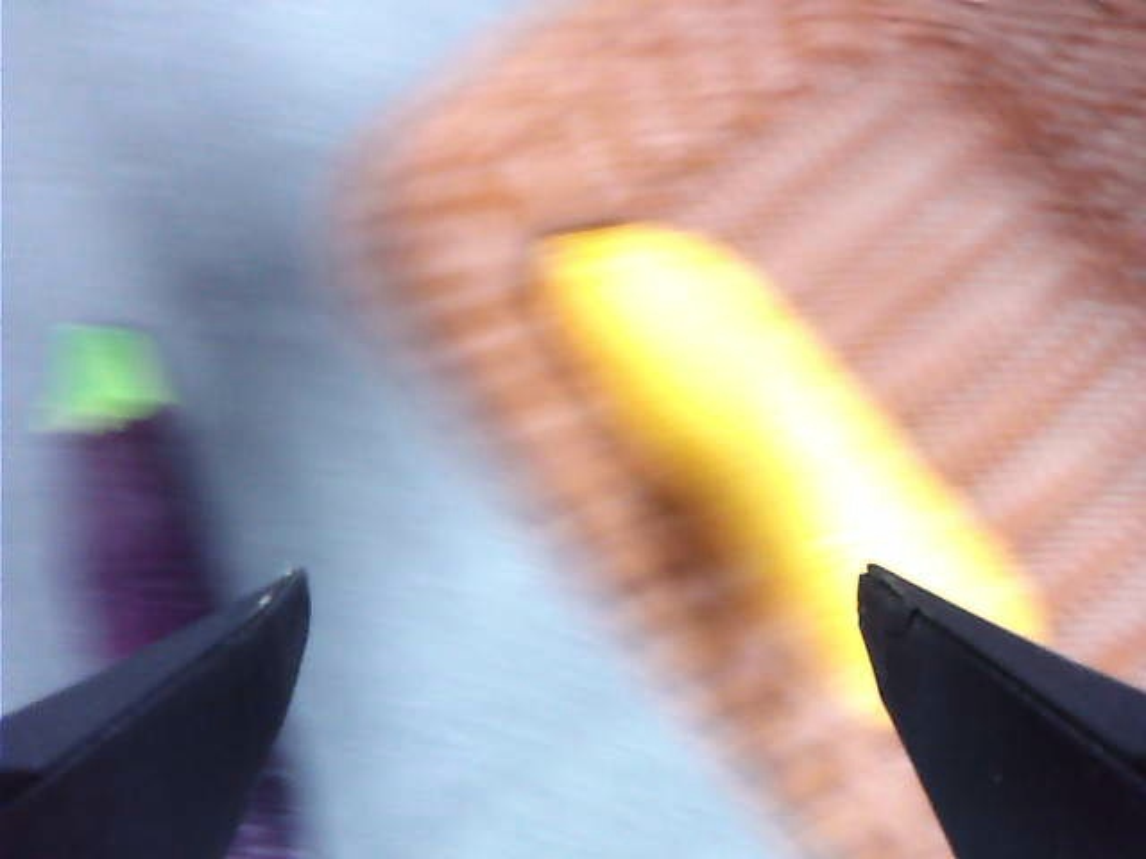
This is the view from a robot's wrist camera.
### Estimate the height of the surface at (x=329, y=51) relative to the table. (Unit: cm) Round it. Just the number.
0

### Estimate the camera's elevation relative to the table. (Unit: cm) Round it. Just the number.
27

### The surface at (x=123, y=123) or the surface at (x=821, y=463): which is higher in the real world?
surface at (x=821, y=463)

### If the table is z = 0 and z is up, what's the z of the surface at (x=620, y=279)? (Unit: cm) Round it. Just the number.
5

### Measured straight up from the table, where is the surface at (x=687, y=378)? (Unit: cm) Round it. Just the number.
5

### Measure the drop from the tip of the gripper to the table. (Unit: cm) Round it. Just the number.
14

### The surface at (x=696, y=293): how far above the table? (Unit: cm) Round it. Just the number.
5

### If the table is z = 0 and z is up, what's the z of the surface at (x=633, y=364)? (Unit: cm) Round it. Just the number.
4

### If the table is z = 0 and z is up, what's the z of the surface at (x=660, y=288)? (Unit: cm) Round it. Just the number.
5

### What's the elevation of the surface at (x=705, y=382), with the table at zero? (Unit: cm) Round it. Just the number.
5

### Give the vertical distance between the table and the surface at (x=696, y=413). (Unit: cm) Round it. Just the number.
5

